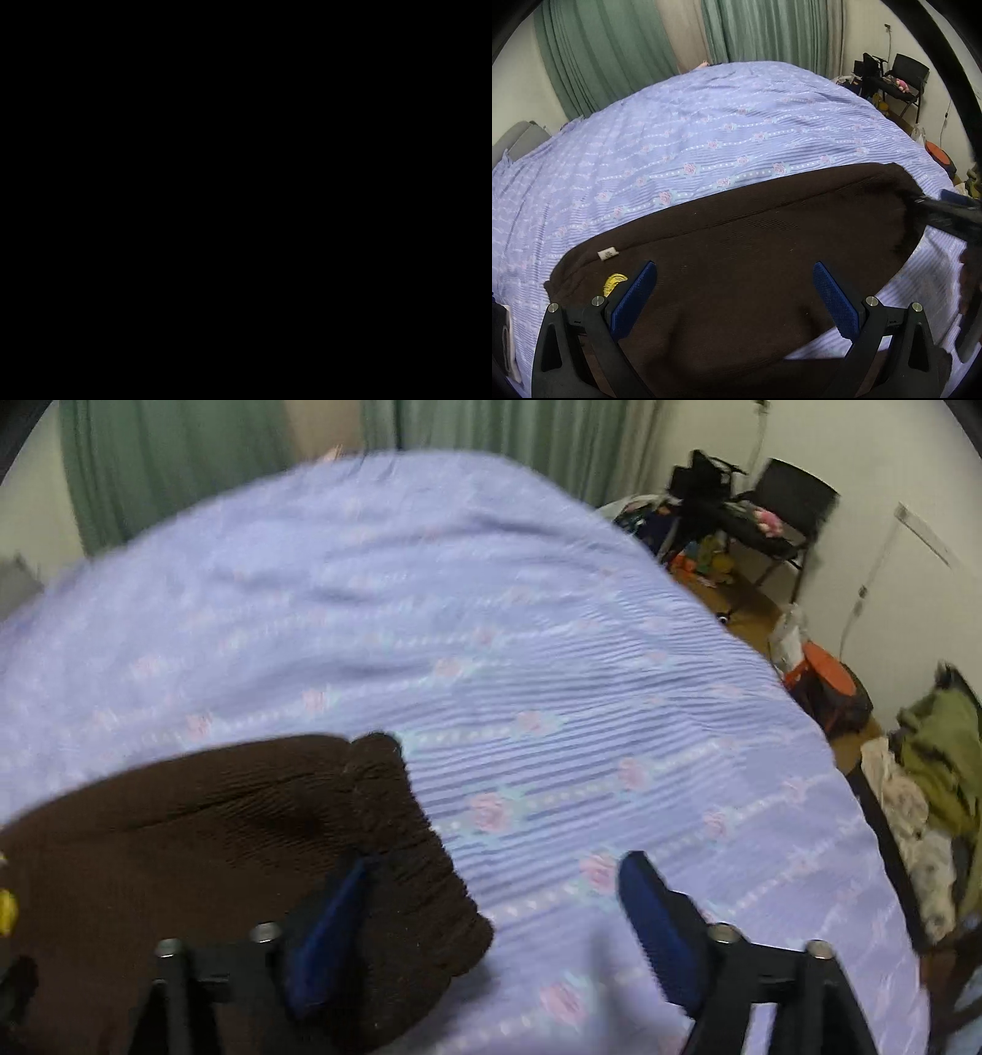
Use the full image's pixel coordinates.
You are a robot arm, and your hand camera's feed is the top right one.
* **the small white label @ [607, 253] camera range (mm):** 186
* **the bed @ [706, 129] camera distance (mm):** 357
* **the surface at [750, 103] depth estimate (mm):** 420
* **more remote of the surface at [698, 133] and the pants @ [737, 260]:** surface at [698, 133]
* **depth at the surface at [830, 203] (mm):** 199
